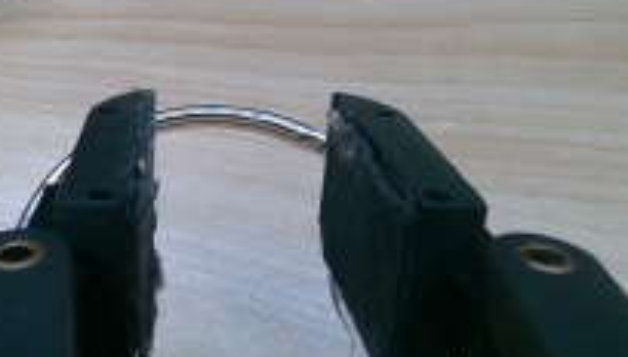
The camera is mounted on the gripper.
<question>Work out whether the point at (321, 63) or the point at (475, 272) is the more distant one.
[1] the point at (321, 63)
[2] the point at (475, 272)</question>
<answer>1</answer>
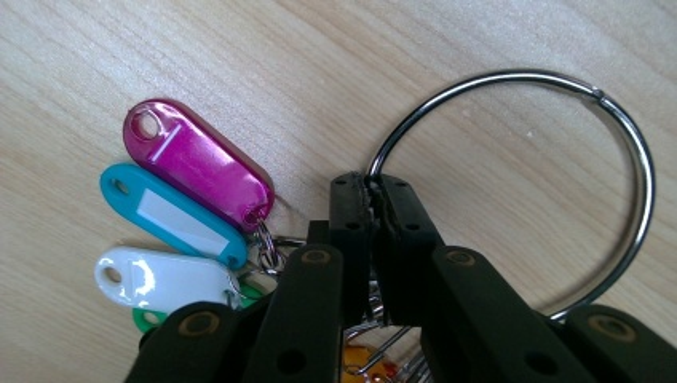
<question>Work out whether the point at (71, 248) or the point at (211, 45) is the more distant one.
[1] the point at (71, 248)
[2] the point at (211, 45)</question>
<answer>1</answer>
